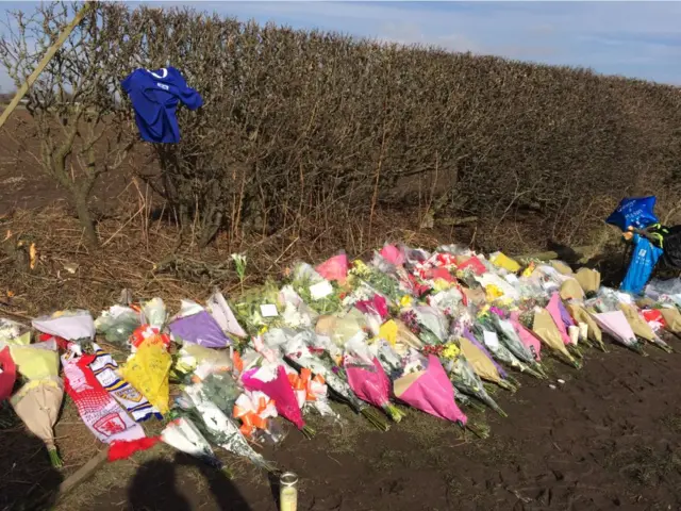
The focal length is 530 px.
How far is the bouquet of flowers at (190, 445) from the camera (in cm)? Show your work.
Edges: (160, 433), (222, 466)
Real span ~ 39.4 cm
Span in pixels = sqrt((222 - 160)**2 + (466 - 433)**2) = 70 px
Distance = focal length * real span / span in pixels = 530 * 39.4 / 70 = 298.3 cm
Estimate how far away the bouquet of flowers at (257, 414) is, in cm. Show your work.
Edges: (249, 391), (249, 437)
Real span ~ 29.1 cm
Span in pixels = 437 - 391 = 46 px
Distance = focal length * real span / span in pixels = 530 * 29.1 / 46 = 335.3 cm
